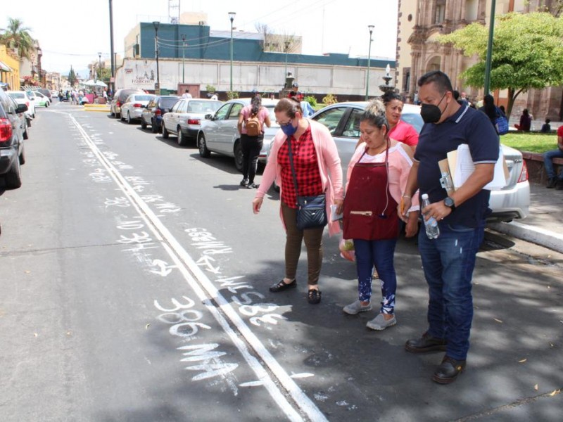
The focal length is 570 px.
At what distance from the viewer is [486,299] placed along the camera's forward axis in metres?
5.34

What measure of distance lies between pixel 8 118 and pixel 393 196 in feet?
27.1

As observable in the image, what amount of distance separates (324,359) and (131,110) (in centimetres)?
2500

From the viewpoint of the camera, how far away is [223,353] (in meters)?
4.14

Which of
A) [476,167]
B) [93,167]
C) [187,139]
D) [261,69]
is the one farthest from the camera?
[261,69]

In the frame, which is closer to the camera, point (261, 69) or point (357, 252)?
point (357, 252)

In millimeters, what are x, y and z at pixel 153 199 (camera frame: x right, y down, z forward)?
(-2142, -194, 9461)

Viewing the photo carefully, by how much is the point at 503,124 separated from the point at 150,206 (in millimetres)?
7192

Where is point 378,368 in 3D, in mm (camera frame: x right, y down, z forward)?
(677, 1101, 3971)

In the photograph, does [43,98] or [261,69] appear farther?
[261,69]

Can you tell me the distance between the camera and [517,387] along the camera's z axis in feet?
12.3

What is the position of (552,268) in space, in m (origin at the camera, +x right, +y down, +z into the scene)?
(3.06, 0.65, 6.41)

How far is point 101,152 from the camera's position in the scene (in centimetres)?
1549

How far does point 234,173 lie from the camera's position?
41.5ft

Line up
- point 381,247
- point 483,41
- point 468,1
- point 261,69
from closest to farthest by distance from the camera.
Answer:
point 381,247 < point 483,41 < point 468,1 < point 261,69

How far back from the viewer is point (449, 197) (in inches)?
139

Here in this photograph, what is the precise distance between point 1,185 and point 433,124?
30.6 ft

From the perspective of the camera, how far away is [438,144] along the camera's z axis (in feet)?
11.9

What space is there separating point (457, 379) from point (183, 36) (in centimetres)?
6537

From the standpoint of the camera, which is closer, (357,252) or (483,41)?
(357,252)

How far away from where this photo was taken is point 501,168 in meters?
3.62

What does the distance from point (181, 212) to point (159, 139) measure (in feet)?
38.7

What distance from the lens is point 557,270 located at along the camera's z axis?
6.34 metres
